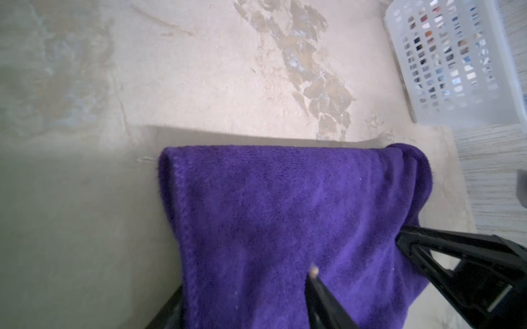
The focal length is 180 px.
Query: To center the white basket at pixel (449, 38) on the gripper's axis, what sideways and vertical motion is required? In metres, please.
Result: 0.27 metres to the right, 0.11 metres up
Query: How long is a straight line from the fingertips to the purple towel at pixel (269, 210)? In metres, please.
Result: approximately 0.03 metres
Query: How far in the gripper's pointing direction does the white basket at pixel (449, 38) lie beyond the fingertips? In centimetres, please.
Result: approximately 22 centimetres
